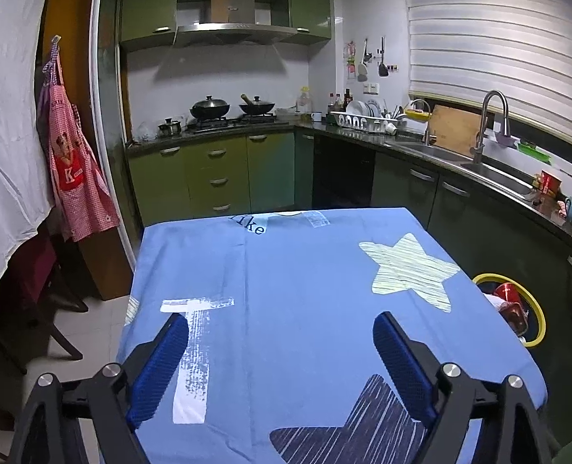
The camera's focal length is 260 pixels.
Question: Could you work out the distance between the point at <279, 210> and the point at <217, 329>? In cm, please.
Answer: roughly 186.1 cm

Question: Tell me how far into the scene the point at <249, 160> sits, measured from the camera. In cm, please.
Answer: roughly 184.3 cm

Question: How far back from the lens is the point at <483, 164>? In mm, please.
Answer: roughly 1048 mm

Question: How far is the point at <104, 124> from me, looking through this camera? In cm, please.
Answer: roughly 99.0 cm

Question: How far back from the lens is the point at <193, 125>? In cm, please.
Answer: roughly 185.8 cm

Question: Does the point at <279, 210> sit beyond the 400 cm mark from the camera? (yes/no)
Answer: no

